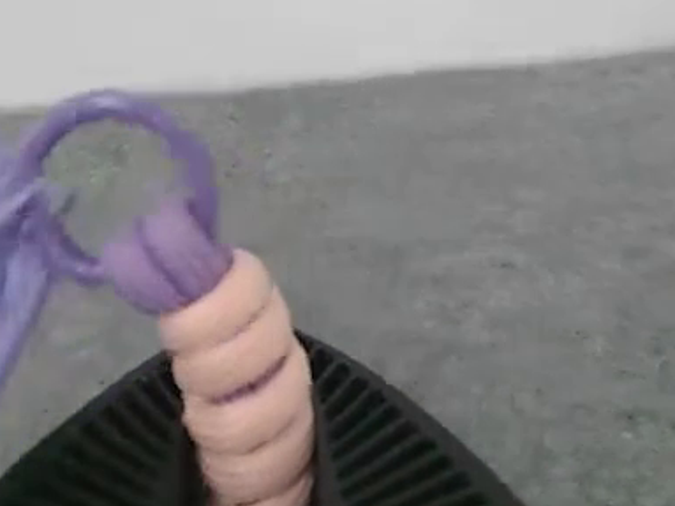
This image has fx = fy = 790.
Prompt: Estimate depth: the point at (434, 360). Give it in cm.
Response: ~32.8 cm

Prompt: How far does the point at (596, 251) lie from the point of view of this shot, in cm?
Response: ~38.1 cm

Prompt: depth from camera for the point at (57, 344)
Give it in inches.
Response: ~12.5 in

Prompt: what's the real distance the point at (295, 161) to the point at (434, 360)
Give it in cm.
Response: ~14.0 cm

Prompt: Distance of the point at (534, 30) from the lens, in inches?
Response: ~20.0 in

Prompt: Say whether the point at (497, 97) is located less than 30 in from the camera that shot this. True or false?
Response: True

